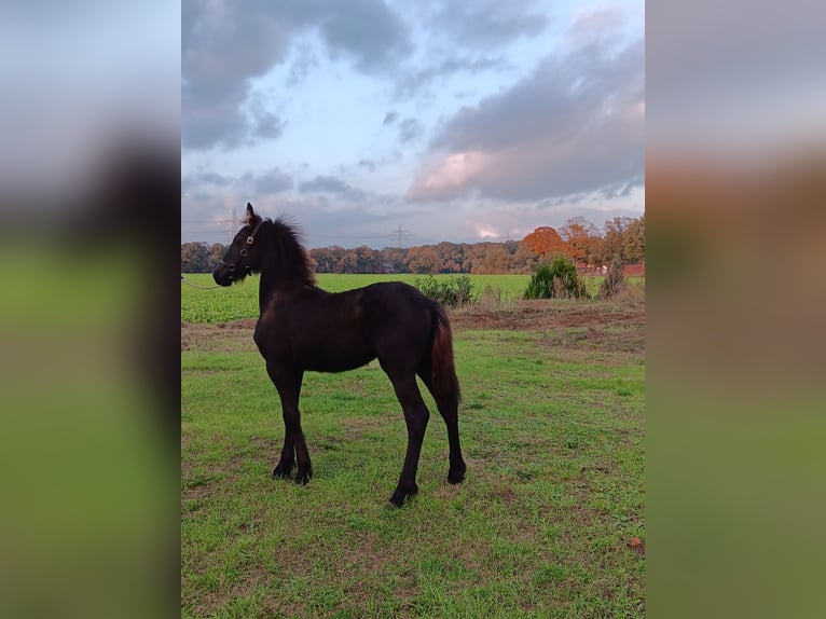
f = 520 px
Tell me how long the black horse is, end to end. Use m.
The longest side of the black horse is approximately 1.97 metres.
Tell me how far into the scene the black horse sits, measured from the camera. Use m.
Seen from the camera, the black horse lies at a depth of 3.09 metres.
